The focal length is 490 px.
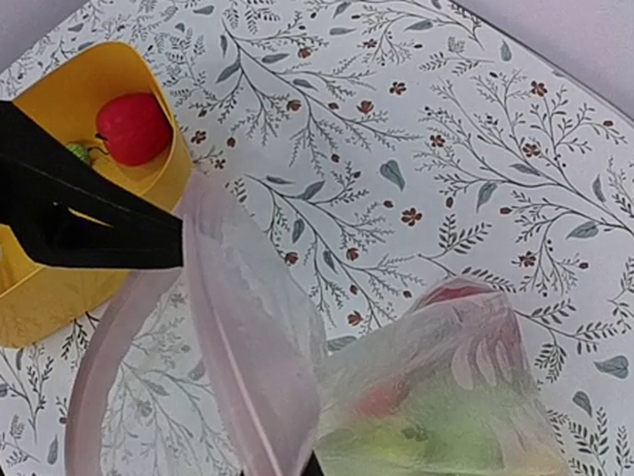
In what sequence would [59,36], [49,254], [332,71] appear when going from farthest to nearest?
[59,36], [332,71], [49,254]

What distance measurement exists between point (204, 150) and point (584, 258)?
1.240 ft

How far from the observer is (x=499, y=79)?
45.3cm

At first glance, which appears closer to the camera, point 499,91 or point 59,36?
point 499,91

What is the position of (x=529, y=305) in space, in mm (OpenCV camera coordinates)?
(173, 57, 369)

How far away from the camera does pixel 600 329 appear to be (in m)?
0.35

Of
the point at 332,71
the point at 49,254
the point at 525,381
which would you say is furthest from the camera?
the point at 332,71

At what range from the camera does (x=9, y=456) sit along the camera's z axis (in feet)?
1.27

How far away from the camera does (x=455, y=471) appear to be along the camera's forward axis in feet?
0.88

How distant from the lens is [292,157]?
461mm

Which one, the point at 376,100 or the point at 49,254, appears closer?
the point at 49,254

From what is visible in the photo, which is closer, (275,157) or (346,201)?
(346,201)

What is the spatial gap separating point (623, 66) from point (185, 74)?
48.0 centimetres

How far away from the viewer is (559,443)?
0.32 metres

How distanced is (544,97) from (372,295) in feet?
0.86

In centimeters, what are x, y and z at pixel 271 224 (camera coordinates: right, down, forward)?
(-4.1, -1.2, 43.8)

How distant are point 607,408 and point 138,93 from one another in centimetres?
51.6

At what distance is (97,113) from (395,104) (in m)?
0.32

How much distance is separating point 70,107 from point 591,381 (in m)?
0.55

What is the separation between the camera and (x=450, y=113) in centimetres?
44.8

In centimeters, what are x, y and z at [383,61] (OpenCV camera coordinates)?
(7.3, -18.4, 48.7)

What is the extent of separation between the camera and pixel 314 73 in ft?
1.63

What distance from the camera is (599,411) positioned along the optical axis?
325 millimetres
